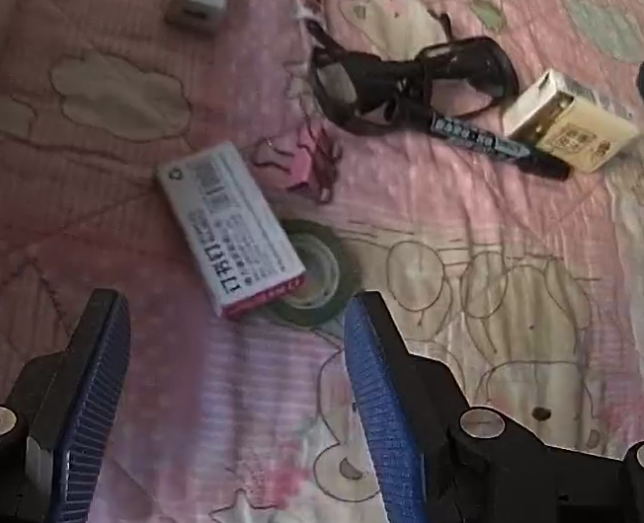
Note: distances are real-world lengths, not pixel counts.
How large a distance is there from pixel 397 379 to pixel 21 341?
0.557 feet

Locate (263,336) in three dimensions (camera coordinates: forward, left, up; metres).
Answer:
(0.253, 0.024, -0.032)

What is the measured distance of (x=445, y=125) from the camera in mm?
314

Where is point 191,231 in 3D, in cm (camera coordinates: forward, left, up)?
(23.7, 5.1, 1.1)

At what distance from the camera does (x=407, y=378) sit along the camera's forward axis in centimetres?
9.7

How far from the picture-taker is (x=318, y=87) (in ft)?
0.947

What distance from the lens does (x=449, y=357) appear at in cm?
28.7

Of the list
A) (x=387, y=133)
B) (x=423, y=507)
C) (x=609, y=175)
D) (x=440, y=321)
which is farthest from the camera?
(x=609, y=175)

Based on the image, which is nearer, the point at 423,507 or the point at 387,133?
the point at 423,507

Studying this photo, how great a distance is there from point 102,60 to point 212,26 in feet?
0.202

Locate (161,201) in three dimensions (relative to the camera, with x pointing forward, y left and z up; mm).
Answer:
(254, 68, 25)

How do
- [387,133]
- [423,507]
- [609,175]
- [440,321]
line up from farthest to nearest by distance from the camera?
1. [609,175]
2. [387,133]
3. [440,321]
4. [423,507]

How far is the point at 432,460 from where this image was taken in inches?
3.19

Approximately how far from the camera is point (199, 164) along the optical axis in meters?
0.249

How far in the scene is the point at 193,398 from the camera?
233 mm

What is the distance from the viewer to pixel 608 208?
375 millimetres

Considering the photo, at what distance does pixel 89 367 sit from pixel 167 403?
14.2 centimetres

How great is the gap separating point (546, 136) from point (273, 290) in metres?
0.203

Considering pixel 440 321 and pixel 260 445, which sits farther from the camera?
pixel 440 321

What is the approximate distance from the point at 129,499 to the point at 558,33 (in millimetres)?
423

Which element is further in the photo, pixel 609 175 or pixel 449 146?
pixel 609 175

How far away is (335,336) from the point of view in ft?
0.877

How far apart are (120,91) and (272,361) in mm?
140
